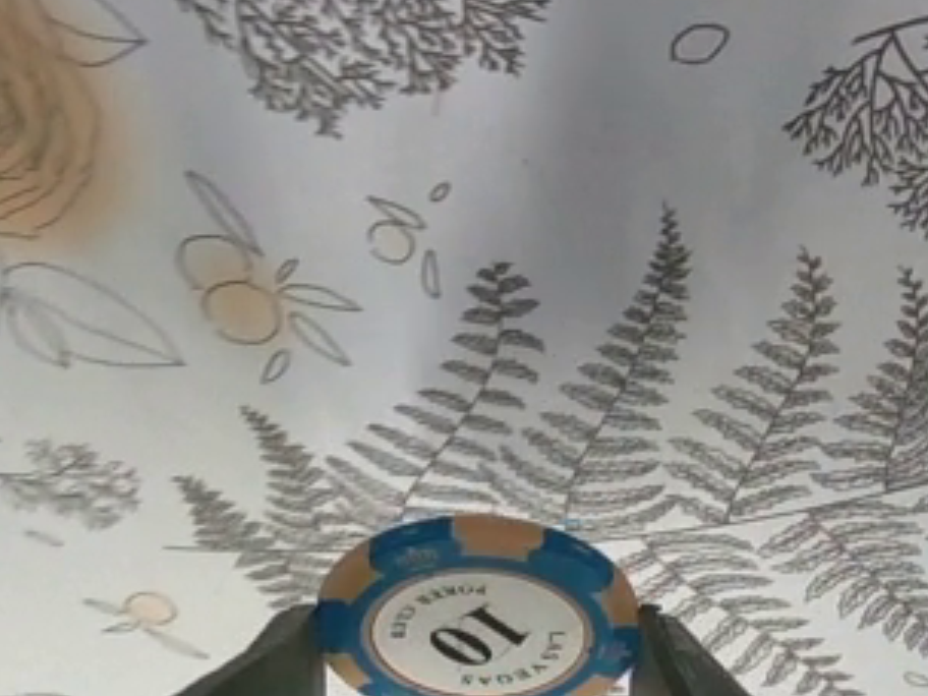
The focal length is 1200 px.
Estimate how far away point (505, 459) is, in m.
0.175
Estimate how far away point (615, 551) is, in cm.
18.4
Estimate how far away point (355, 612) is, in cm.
13.8
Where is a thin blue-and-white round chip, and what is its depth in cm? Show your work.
Location: (459, 621)
Edge pixels: (319, 619), (636, 619)
Apparent span = 636 - 319 = 317 px
Actual span ~ 3.7 cm
Depth = focal length * actual span / apparent span = 1200 * 3.7 / 317 = 14.0 cm
